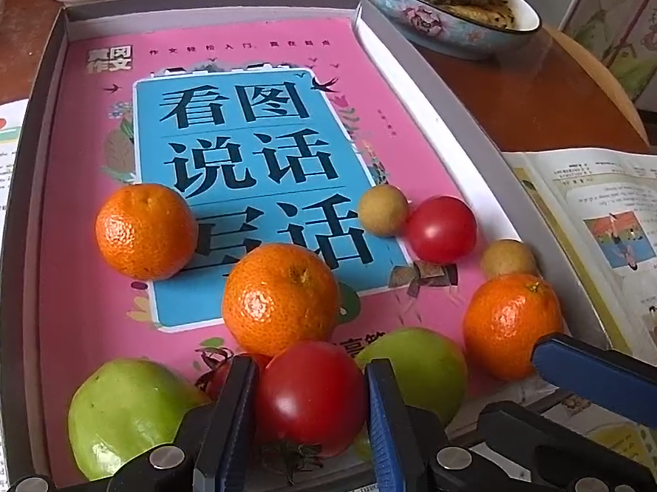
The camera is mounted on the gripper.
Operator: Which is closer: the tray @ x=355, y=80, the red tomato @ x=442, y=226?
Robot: The closer one is the red tomato.
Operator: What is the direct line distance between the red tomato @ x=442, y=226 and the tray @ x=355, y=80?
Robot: approx 14.4 centimetres
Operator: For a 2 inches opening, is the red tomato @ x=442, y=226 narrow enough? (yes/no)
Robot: yes
